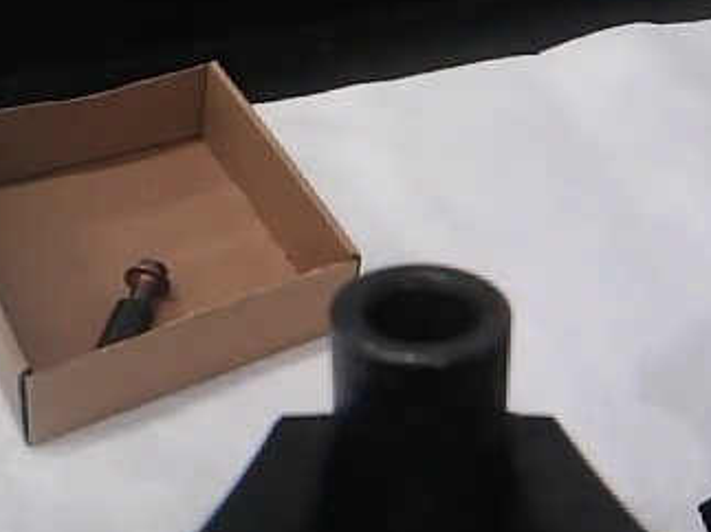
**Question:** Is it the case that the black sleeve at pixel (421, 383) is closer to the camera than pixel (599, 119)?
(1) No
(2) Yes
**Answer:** 2

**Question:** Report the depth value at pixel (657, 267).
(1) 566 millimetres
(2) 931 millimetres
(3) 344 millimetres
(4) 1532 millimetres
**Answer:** 1

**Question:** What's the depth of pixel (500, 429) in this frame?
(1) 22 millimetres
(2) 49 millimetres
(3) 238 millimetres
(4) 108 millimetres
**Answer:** 4

